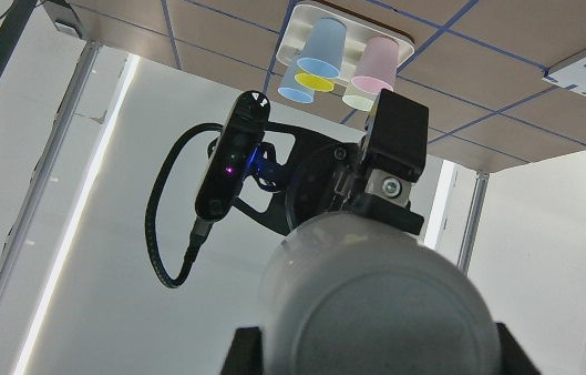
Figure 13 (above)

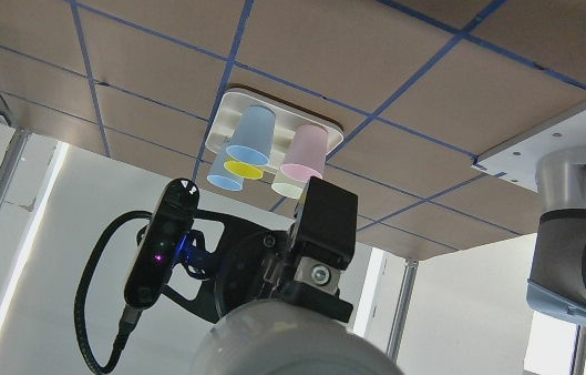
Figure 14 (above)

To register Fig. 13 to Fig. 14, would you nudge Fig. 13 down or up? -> Down
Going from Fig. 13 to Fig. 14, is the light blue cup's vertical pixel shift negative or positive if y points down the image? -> Positive
